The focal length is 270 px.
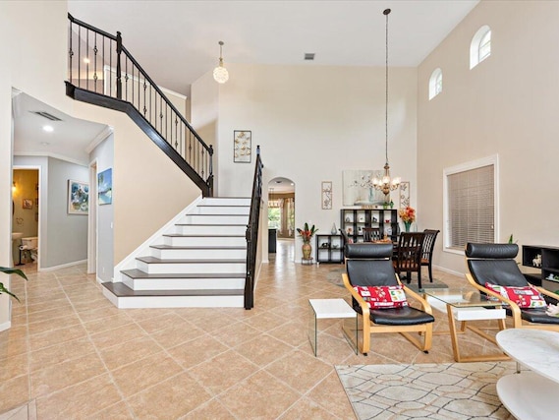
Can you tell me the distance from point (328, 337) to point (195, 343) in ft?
4.50

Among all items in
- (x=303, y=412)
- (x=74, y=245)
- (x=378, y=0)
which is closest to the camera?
(x=303, y=412)

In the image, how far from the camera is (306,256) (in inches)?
278

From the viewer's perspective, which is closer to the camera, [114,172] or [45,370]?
[45,370]

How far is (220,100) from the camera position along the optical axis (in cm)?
736

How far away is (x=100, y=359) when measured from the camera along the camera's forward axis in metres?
2.47

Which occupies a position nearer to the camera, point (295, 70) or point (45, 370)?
point (45, 370)

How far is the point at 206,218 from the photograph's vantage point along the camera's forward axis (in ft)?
17.9

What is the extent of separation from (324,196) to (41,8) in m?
6.14

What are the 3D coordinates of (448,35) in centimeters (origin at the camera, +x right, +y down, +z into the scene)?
(382, -393, 612)

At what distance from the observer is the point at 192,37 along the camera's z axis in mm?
6374

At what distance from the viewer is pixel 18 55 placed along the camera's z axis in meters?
3.24

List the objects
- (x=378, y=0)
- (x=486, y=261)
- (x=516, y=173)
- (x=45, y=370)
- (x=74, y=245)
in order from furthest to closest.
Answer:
1. (x=74, y=245)
2. (x=378, y=0)
3. (x=516, y=173)
4. (x=486, y=261)
5. (x=45, y=370)

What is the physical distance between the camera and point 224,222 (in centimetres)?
539

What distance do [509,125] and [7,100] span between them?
23.3ft

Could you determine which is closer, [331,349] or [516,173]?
[331,349]

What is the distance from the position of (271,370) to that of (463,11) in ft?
23.7

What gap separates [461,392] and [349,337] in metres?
1.05

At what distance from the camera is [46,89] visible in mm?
3601

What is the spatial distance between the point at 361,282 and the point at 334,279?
7.80ft

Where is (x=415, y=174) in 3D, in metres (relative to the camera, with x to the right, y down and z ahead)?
(3.70, -0.97, 7.38)

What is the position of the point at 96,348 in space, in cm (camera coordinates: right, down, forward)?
(-176, 134, 266)

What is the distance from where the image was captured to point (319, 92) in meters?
7.46
